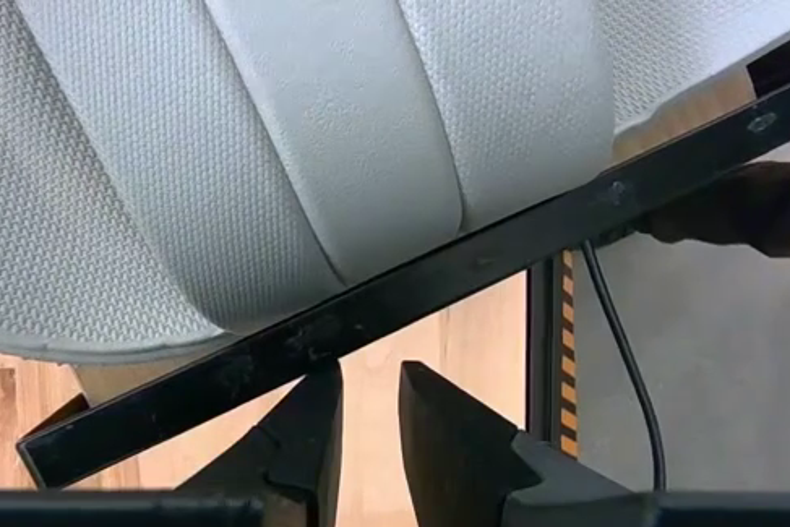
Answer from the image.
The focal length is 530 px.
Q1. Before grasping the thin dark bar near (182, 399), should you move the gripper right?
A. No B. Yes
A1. A. No

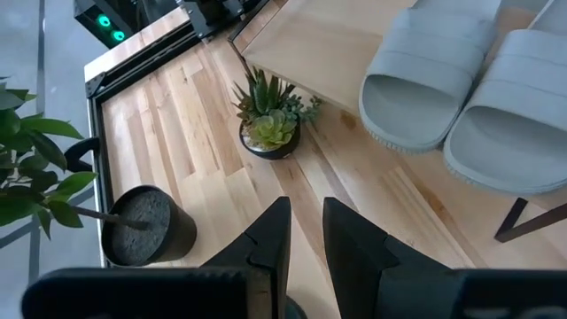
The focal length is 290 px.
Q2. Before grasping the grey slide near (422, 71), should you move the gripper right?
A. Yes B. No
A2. A. Yes

